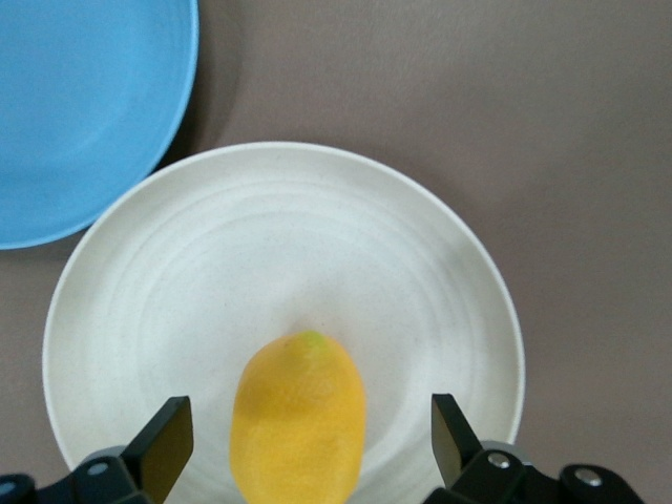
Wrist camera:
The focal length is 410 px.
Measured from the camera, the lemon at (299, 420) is 168 millimeters away.
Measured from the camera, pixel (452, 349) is 204 millimeters away.
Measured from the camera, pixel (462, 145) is 202 millimeters away.
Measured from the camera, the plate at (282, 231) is 202 millimeters away.
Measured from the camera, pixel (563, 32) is 193 millimeters away.
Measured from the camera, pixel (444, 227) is 182 millimeters away.
